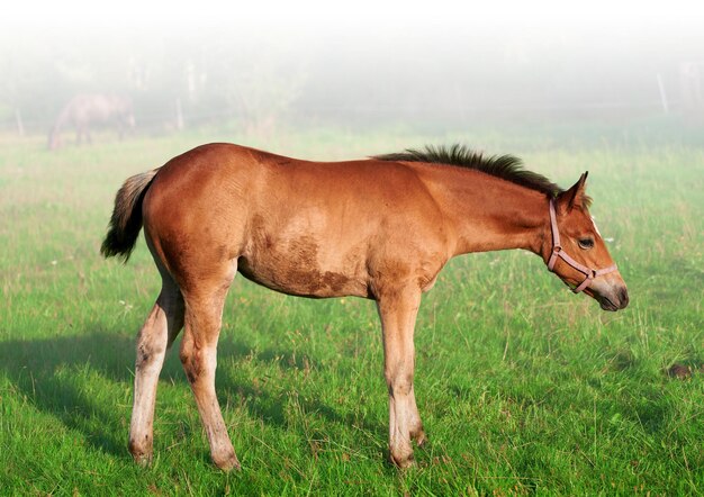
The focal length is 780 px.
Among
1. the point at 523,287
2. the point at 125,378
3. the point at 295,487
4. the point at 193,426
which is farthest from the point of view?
the point at 523,287

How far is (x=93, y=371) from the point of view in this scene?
6.27 meters

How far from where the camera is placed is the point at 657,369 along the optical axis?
20.1 feet

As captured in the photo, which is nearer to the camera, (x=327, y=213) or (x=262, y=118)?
(x=327, y=213)

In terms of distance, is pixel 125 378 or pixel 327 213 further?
pixel 125 378

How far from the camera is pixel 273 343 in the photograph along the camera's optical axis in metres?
7.12

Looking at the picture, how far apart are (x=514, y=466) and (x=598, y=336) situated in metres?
2.76

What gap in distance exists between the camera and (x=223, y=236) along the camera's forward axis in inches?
181

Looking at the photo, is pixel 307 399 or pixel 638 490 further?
pixel 307 399

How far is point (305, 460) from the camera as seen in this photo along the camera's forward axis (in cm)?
460

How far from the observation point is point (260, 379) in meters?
6.12

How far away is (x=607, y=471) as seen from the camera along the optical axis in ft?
14.2

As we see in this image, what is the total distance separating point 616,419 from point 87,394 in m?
3.80

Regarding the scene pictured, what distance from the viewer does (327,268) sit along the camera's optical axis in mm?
4793

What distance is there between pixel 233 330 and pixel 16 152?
24.2 metres

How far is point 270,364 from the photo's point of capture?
21.3ft

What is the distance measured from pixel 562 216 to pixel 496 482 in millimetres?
1928

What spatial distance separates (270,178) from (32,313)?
168 inches

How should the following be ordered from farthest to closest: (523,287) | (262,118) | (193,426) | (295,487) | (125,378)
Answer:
(262,118)
(523,287)
(125,378)
(193,426)
(295,487)

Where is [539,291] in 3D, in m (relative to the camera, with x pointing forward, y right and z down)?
(8.50, 2.04, 0.47)

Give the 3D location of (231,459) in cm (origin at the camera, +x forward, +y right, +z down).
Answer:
(458, -71, 124)

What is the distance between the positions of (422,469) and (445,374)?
1892 millimetres

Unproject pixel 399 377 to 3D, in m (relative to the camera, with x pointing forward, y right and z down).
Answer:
(4.76, 0.29, 0.79)
